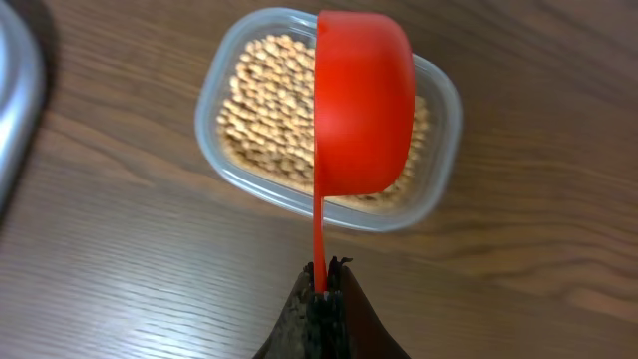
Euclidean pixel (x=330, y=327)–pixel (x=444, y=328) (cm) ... 25.7
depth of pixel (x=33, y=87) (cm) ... 23.6
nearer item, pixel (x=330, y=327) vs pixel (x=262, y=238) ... pixel (x=330, y=327)
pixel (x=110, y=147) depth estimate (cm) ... 25.5
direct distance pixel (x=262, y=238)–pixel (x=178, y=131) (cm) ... 11.1
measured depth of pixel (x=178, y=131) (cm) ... 26.1
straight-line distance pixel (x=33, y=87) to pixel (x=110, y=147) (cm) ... 6.5
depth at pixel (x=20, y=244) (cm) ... 24.3
